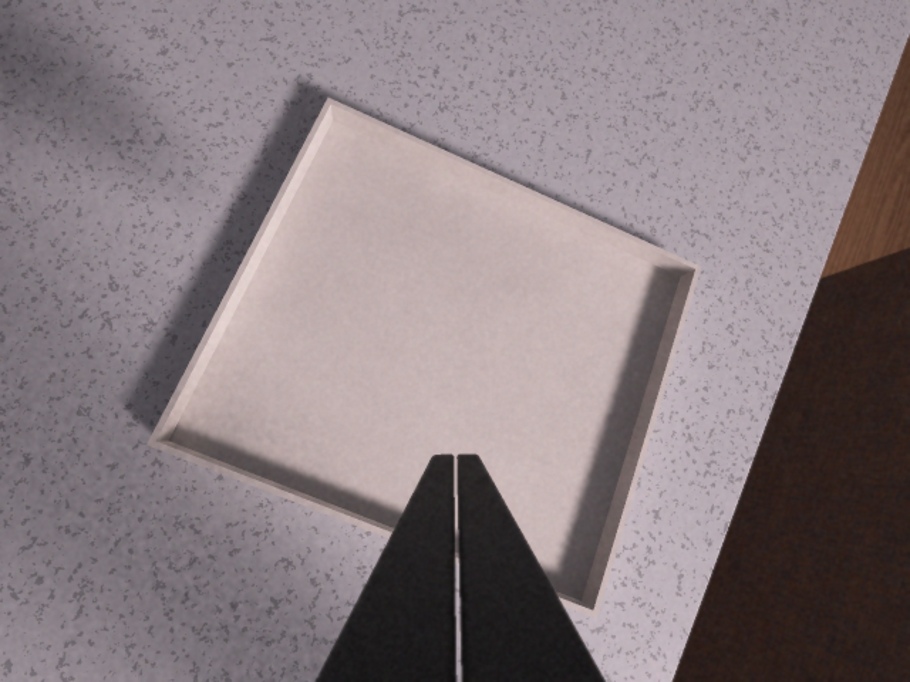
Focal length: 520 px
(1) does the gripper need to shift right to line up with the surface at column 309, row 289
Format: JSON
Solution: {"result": false}
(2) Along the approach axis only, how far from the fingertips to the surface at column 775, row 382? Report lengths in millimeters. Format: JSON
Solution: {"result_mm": 150}
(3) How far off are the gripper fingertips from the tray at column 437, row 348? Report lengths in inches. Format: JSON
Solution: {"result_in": 5.1}
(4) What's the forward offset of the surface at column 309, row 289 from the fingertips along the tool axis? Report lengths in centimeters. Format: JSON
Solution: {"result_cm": 13.3}
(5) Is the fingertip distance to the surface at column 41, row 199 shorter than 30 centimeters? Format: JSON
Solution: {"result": true}
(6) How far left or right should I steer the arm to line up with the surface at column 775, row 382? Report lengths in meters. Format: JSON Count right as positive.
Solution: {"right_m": 0.185}
